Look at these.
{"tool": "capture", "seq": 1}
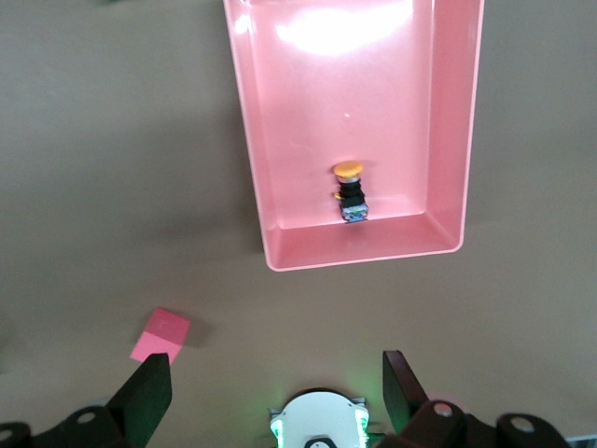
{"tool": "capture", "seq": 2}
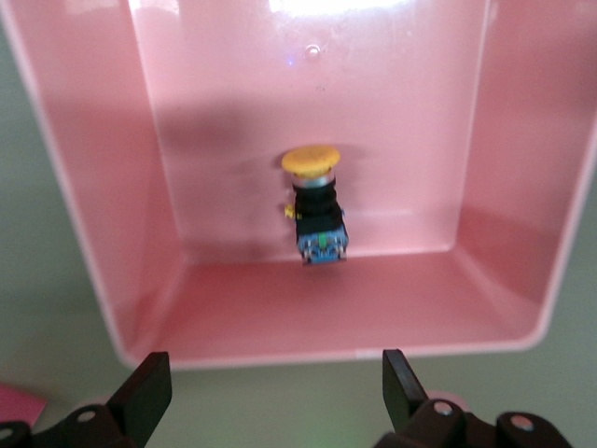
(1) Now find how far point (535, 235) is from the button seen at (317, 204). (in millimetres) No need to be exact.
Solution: 127 mm
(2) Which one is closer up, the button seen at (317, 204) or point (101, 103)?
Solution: point (101, 103)
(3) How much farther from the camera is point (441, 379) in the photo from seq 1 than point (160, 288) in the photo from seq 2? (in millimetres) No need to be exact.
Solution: 426 mm
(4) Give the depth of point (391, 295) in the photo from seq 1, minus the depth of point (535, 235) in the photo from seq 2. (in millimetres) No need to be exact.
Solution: 391 mm
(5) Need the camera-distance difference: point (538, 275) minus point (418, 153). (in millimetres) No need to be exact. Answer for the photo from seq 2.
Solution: -56 mm
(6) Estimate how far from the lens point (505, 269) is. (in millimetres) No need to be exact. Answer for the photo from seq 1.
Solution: 573 mm
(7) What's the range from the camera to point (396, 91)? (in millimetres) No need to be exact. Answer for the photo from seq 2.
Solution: 237 mm
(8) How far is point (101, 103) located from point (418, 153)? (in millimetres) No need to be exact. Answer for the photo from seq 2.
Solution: 200 mm
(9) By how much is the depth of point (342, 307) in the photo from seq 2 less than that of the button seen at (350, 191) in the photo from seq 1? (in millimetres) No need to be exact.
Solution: 239 mm
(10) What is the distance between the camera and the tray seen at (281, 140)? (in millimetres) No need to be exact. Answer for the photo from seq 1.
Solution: 477 mm
